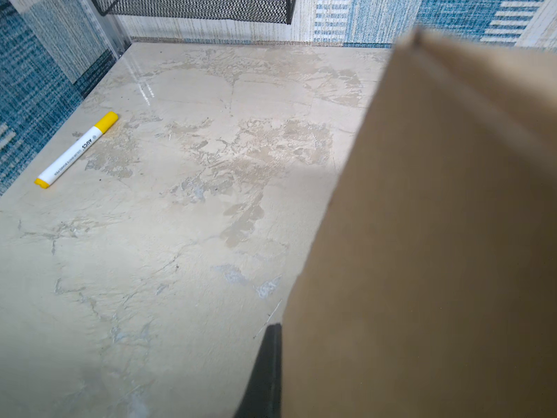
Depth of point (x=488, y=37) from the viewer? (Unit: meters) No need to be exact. Roughly 0.45 meters.
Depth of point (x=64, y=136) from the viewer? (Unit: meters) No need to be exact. Roughly 0.36 meters.
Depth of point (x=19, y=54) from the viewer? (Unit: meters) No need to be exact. Roughly 0.37 meters.
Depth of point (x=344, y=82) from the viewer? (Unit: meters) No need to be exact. Roughly 0.40 meters.
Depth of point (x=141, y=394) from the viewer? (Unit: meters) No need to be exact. Roughly 0.20 meters.
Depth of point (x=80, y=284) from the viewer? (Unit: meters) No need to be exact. Roughly 0.25 meters.
